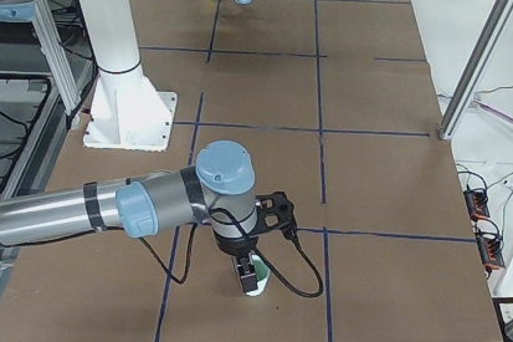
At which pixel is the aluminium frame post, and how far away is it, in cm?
(494, 40), 115.1 cm
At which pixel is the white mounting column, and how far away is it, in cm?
(124, 110), 135.9 cm
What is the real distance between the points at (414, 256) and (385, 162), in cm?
34.2
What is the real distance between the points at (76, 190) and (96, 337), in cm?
45.3
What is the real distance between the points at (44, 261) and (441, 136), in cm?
121.9
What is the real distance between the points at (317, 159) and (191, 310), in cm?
61.2
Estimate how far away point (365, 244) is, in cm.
121.4
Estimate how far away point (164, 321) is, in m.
1.09
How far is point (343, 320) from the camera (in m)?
1.09
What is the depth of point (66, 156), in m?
1.39
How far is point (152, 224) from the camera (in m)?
0.62
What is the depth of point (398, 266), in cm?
117.2
